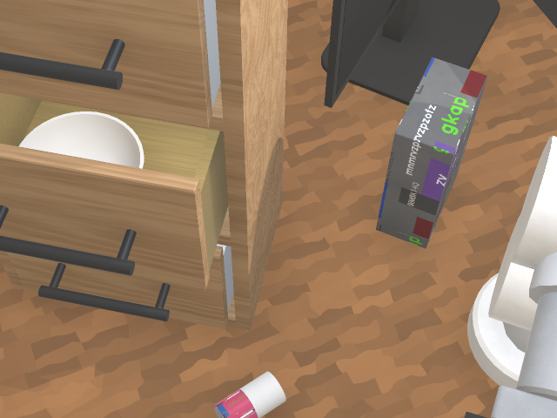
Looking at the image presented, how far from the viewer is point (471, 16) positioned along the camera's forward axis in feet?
3.695

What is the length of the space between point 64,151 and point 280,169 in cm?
22.5

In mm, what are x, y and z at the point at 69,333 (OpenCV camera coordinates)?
(-210, 126, 885)

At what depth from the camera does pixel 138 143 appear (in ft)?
2.487

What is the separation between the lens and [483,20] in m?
1.122

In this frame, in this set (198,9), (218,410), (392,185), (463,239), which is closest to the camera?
(198,9)

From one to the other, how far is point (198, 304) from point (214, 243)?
0.127 meters

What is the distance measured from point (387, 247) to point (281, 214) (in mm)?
121

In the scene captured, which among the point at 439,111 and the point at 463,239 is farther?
the point at 463,239

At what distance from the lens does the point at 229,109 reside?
0.604m

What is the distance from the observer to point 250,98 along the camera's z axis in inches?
24.47

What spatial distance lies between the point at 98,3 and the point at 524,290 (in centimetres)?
43.4

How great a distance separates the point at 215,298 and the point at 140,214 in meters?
0.201

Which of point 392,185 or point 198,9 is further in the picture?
point 392,185

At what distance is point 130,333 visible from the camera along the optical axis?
88.6cm

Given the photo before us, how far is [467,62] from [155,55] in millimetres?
616

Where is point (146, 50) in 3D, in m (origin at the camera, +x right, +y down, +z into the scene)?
(-0.083, -0.099, 0.555)

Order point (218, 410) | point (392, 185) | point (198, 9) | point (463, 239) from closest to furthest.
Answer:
point (198, 9)
point (218, 410)
point (392, 185)
point (463, 239)

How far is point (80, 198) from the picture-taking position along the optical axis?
2.093 ft

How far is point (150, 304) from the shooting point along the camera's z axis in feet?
2.822

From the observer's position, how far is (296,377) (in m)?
0.863

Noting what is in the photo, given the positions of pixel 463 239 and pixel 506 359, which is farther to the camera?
pixel 463 239

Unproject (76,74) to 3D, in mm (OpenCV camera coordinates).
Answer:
(-123, -82, 534)
